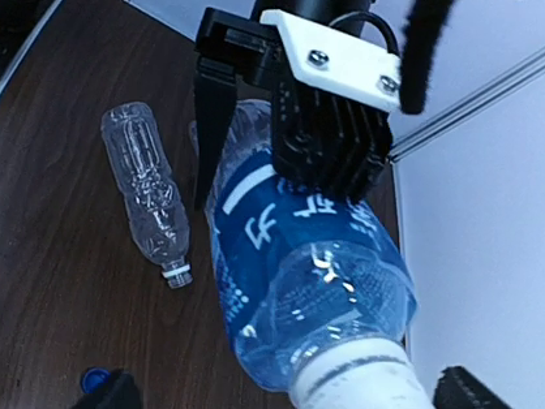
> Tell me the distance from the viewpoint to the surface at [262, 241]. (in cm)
Roughly 12.7 cm
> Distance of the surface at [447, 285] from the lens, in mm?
Roughly 728 mm
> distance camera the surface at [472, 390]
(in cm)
Roughly 8.1 cm
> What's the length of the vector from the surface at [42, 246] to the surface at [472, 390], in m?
Roughly 0.430 m
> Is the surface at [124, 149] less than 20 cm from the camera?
No
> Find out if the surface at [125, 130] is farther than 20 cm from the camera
Yes
